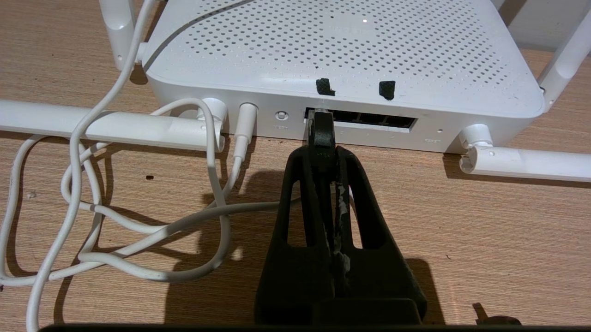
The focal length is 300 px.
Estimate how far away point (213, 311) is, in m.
0.116
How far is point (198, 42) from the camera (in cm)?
14.7
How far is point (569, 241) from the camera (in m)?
0.148
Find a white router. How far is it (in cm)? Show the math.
Position in the image: (409, 65)
Edge pixels: (138, 62), (561, 92)
Size in the image = √((561 - 138)² + (92 - 62)²) = 424 px
Actual size ≈ 22.2 cm
Depth = focal length · actual size / size in the image = 300 · 22.2 / 424 = 15.7 cm
